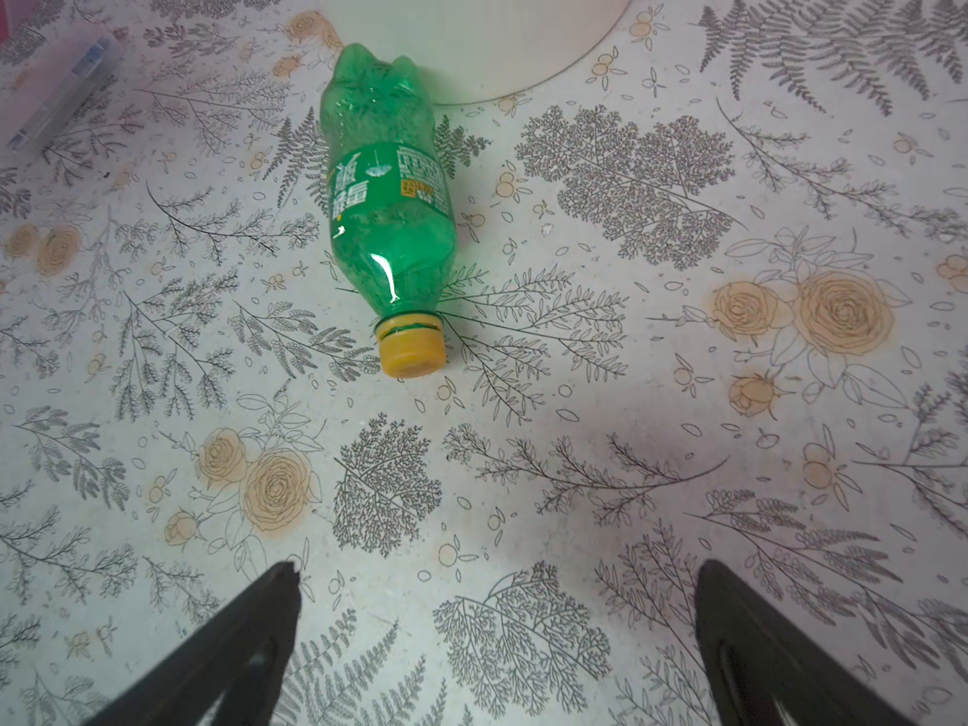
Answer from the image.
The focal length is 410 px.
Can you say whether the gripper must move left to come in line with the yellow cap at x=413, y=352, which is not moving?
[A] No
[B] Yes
B
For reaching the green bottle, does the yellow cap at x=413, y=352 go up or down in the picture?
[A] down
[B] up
B
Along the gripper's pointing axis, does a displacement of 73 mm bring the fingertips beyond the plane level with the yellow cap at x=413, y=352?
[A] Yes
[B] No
B
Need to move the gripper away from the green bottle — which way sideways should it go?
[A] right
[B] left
A
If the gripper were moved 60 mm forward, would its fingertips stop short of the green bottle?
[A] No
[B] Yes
B
